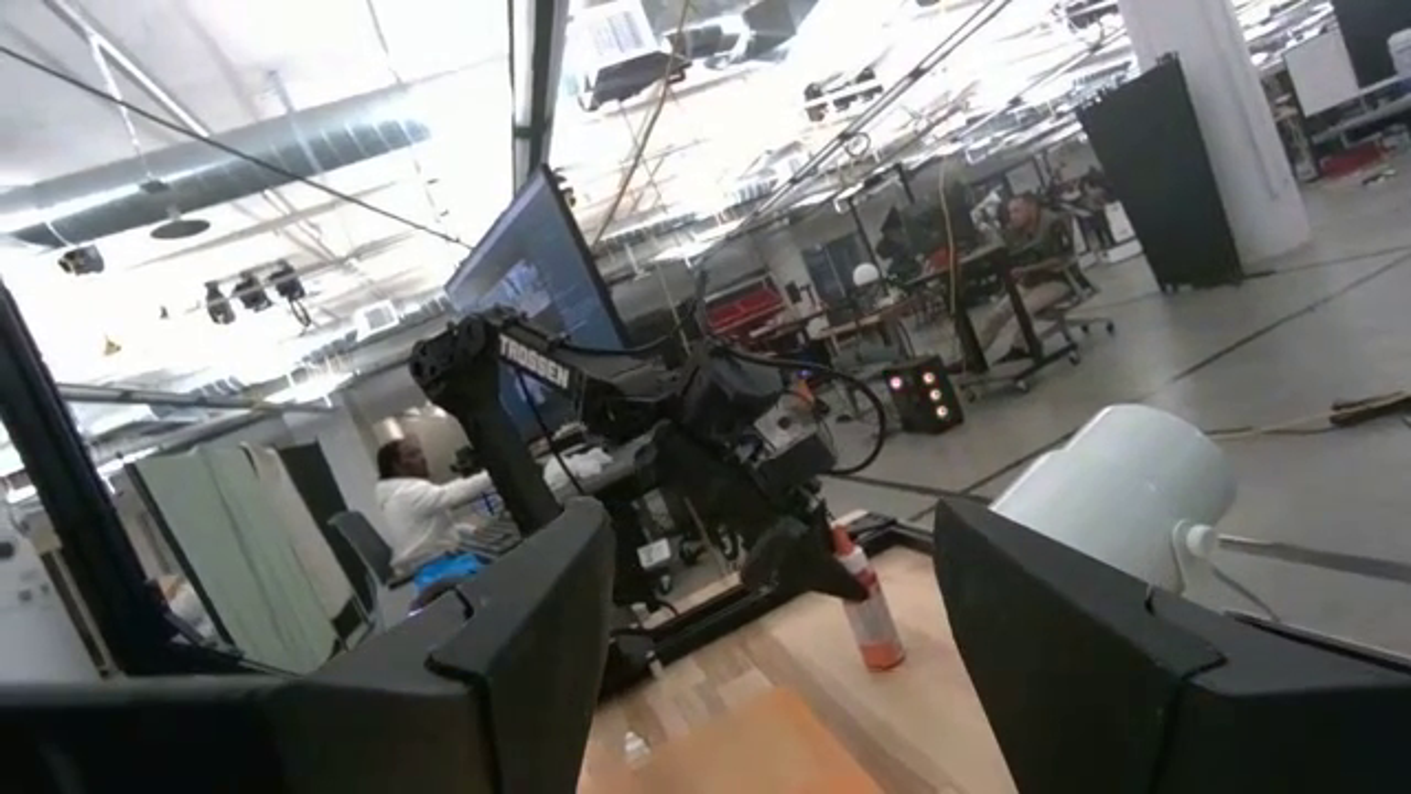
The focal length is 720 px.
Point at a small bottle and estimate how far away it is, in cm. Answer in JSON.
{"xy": [869, 614], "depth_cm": 58.3}
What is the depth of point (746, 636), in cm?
73.9
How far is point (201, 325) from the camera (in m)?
4.50
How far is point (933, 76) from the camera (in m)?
5.08
